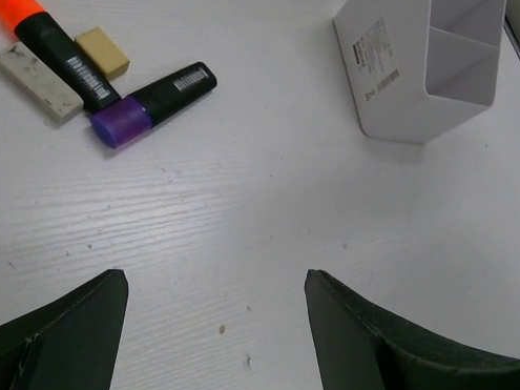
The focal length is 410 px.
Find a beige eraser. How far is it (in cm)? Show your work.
Position in the image: (96, 43)
Edge pixels: (87, 33), (122, 73)
Apparent span = sqrt((122 - 87)**2 + (73 - 33)**2) = 53 px
True span ~ 3.4 cm
Depth = focal length * true span / apparent span = 410 * 3.4 / 53 = 26.3 cm
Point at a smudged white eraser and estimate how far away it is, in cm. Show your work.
Position in the image: (21, 66)
Edge pixels: (5, 50), (74, 116)
Apparent span = sqrt((74 - 5)**2 + (116 - 50)**2) = 95 px
True span ~ 5.6 cm
Depth = focal length * true span / apparent span = 410 * 5.6 / 95 = 24.2 cm
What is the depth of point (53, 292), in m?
0.23
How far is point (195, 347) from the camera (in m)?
0.26
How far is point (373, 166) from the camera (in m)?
0.38
